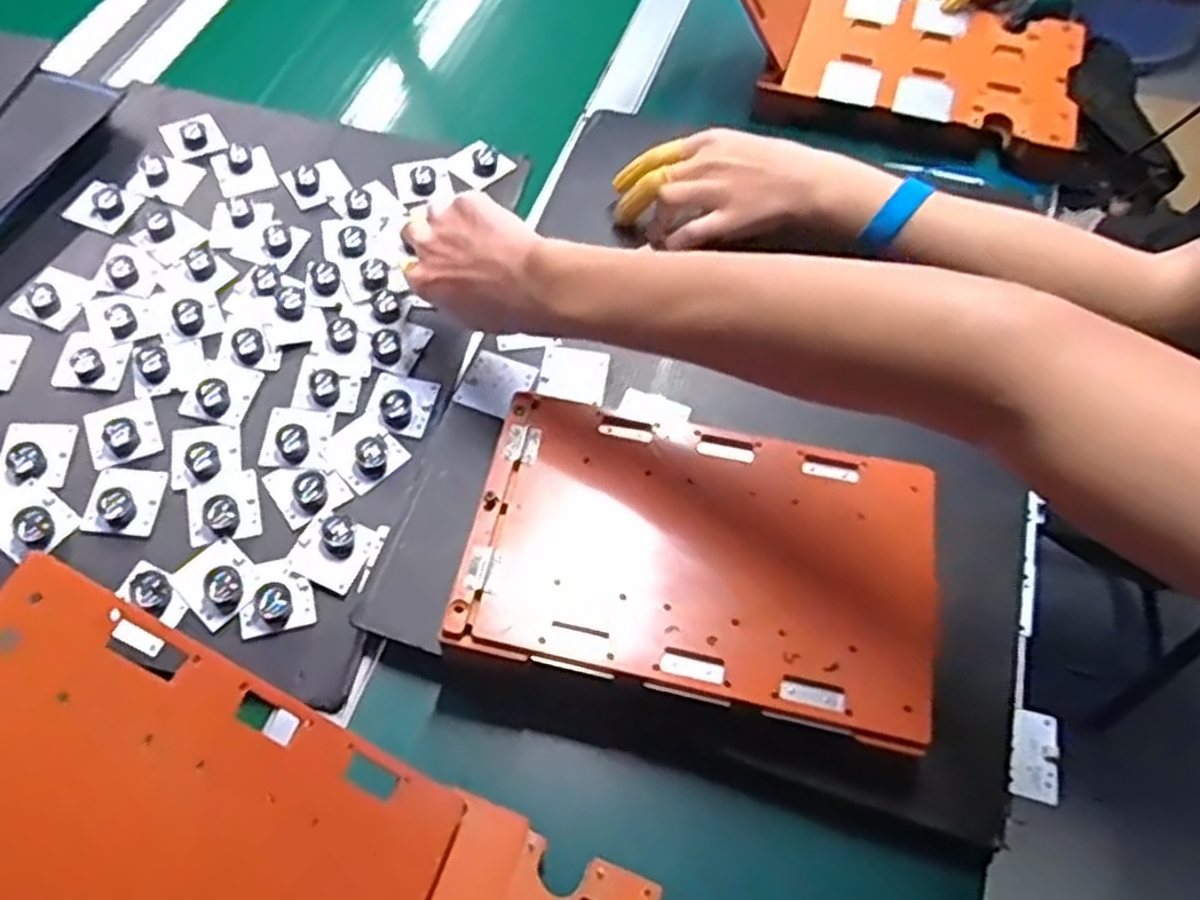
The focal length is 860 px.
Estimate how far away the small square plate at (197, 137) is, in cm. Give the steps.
Opposite edges: (166, 146), (221, 130)
True span ≈ 4.9 cm
Span in the image = √((221 - 166)² + (146 - 130)²) = 57 px
Distance = focal length × true span / span in the image = 860 × 4.9 / 57 = 73.9 cm
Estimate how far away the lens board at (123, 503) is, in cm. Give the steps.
Opposite edges: (82, 531), (167, 473)
True span ≈ 6.7 cm
Span in the image = √((167 - 82)² + (531 - 473)²) = 103 px
Distance = focal length × true span / span in the image = 860 × 6.7 / 103 = 55.9 cm
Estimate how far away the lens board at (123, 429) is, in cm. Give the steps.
Opposite edges: (87, 443), (158, 424)
True span ≈ 5.0 cm
Span in the image = √((158 - 87)² + (443 - 424)²) = 73 px
Distance = focal length × true span / span in the image = 860 × 5.0 / 73 = 58.9 cm
